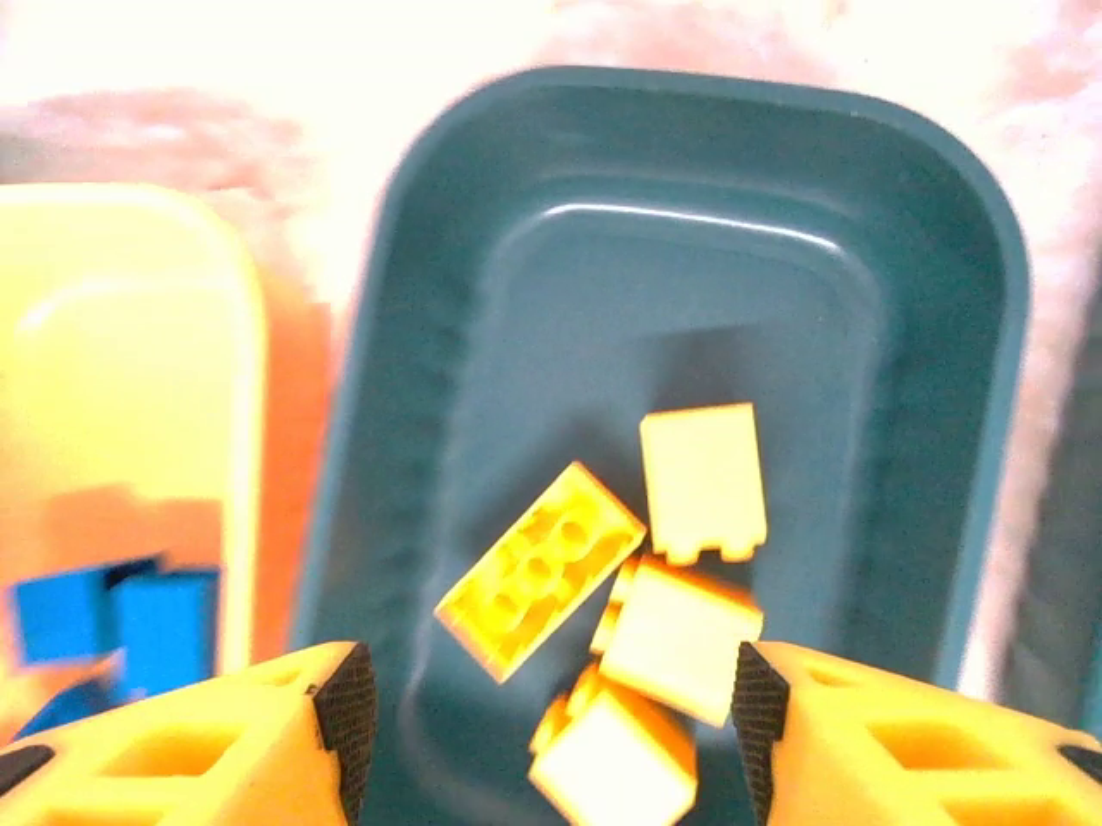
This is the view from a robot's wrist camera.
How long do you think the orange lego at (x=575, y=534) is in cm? 6.7 cm
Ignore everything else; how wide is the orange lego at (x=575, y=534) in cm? 3.2 cm
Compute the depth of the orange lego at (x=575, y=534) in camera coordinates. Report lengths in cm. 21.3 cm
